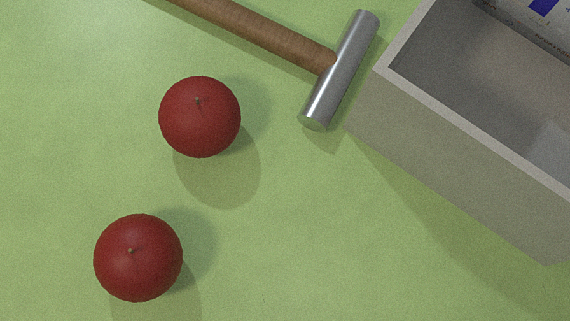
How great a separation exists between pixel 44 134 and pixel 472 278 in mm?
365

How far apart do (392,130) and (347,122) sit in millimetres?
51

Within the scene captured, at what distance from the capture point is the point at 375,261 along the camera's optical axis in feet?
1.644

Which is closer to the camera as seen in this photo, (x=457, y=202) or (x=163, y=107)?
(x=163, y=107)

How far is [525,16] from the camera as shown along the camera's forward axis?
46.8 centimetres

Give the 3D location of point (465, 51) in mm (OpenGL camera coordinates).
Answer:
(160, 97, -556)

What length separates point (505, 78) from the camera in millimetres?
552

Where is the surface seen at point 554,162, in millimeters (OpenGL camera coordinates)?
(230, -2, -533)

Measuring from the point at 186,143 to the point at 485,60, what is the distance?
27.7 cm

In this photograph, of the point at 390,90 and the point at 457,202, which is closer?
the point at 390,90

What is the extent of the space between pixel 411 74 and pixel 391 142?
0.279ft

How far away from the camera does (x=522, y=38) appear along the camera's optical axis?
564mm

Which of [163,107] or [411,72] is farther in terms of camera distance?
[411,72]

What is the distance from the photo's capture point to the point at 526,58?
558mm

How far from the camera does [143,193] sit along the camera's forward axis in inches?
19.77

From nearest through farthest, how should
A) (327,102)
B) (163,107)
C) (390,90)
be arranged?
(390,90), (163,107), (327,102)

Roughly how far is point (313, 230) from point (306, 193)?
31mm

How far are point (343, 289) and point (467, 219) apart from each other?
0.391 feet

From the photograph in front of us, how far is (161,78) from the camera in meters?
0.530

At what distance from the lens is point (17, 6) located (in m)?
0.539

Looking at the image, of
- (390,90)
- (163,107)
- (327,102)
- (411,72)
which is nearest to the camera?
(390,90)

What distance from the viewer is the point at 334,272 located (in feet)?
1.629

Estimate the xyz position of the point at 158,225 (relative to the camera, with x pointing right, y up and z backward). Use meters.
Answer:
(-0.091, -0.047, -0.447)
